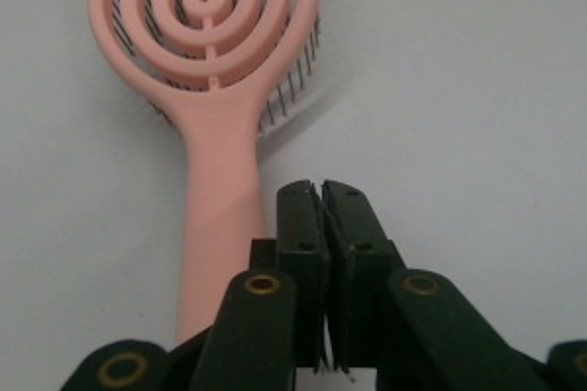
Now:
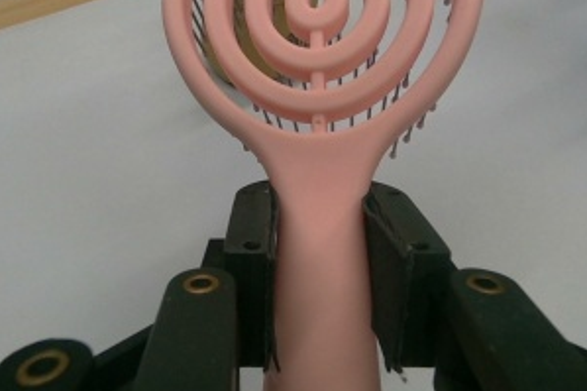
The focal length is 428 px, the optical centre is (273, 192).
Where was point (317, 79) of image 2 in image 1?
moved
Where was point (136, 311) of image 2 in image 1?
[39, 62]
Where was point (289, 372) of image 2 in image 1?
moved
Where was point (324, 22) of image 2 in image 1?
moved
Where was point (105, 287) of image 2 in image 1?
out of view
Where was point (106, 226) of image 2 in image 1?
out of view
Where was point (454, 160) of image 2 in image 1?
out of view
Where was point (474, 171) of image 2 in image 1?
out of view
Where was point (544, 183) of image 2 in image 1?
out of view
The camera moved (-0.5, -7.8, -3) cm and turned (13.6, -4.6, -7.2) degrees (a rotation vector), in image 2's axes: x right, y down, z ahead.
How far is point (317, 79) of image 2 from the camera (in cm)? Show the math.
Match in image 1: it moved, so can't triangulate
Depth by eye ≈ 8.8 cm
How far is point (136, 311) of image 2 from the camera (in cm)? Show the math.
Match in image 1: (39, 62)
Lens distortion: small
Corrected for the turn = (39, 62) rotated by (-13.6, 4.6, 7.2) degrees = (102, 146)
Parallax in y = 146 − 311 = -165 px
Pixels from centre = 146 − 192 = -46 px
Depth = (focal length × move down − pixels from centre × move ahead) / parallax = (428 × (-7.8) − (-46) × (-3)) / (-165) = (-3338.4 − 138) / (-165) = -3476.4 / (-165) = 21.1 cm
